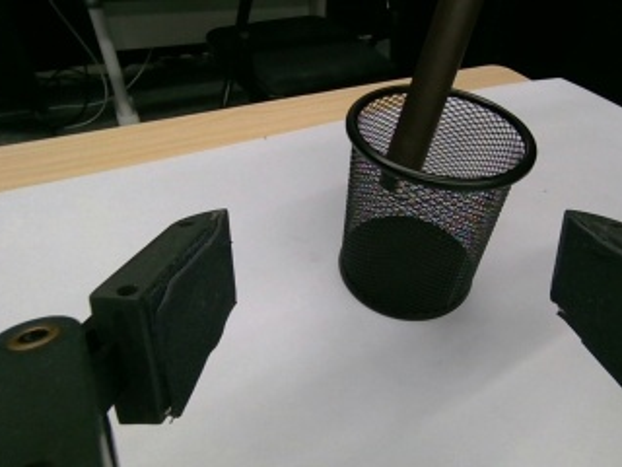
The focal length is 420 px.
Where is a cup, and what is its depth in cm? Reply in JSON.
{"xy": [422, 211], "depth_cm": 18.5}
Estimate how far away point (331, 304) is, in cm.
24.1
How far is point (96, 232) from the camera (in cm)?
26.1
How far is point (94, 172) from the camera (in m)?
0.337
